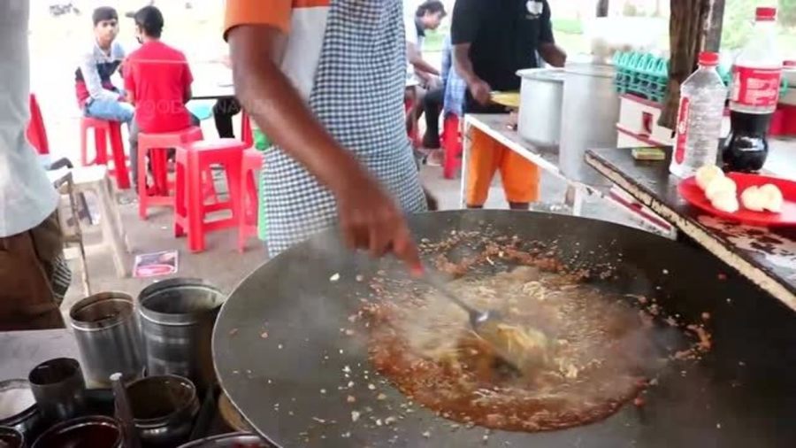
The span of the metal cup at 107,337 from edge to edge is 0.09 m.
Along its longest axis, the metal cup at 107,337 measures 0.13 m.
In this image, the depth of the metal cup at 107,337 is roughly 1.51 m.
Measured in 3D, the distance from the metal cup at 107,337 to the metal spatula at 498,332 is 0.55 m.
